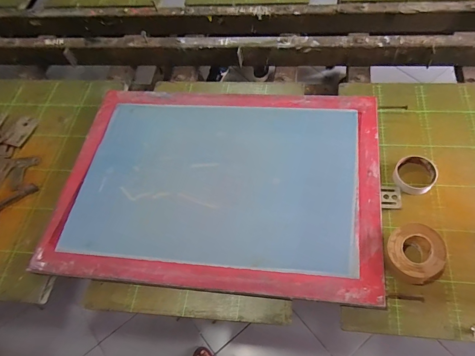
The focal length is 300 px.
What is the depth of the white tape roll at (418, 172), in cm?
63.2
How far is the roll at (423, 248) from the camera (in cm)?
54.8
